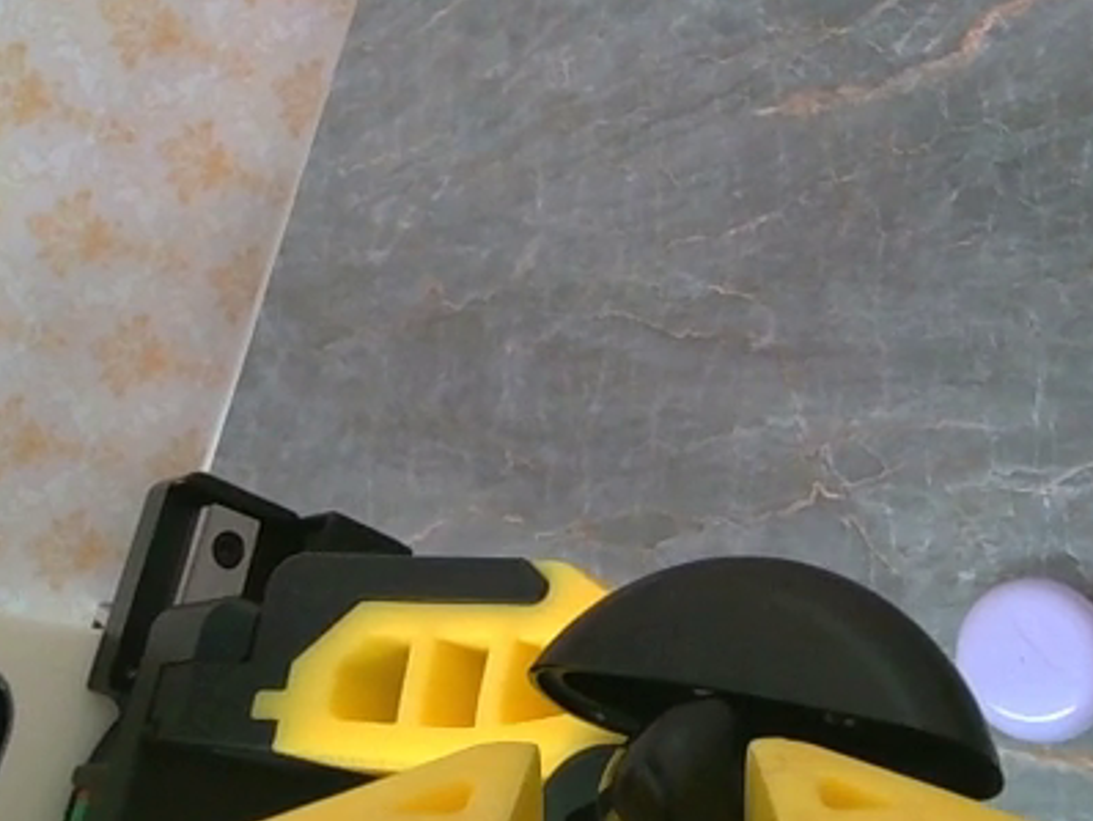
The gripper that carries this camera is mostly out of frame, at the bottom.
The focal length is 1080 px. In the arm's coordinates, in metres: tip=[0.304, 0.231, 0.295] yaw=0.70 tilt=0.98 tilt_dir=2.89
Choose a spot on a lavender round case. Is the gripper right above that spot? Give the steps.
Lavender round case: pixel (1036, 654)
Where the gripper would land: (646, 787)
Gap right in the image ≈ -0.062 m (measured parallel to the ground, though from here the point appears right of the landing spot)
Gap up in the image ≈ 0.021 m
Image right, in the arm's axes = (cos(yaw), sin(yaw)) = (cos(0.70), sin(0.70)) = (0.765, 0.644)
Image up, in the arm's axes = (-sin(yaw), cos(yaw)) = (-0.644, 0.765)
Move = gap right × image right + gap up × image up = -0.062 × (0.765, 0.644) + 0.021 × (-0.644, 0.765) = (-0.061, -0.024) m
Target = tip + move = (0.304, 0.231) + (-0.061, -0.024) = (0.243, 0.207) m
Distance to move = √((-0.061)² + (-0.024)²) = 0.066 m
Lined up (within 0.02 m)? 0.066 ≥ 0.02, so no
